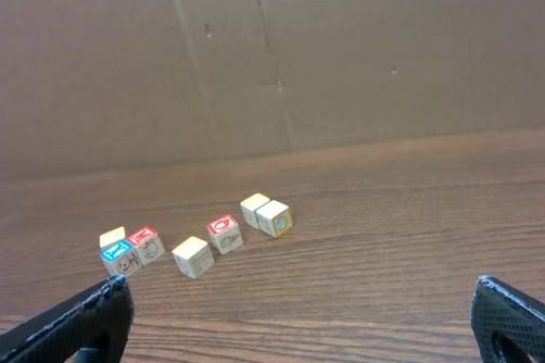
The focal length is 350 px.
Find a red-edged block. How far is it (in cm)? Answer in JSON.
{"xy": [224, 230], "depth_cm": 41.5}
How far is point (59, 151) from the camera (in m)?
0.785
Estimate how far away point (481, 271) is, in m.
0.327
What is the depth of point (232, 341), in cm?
30.9
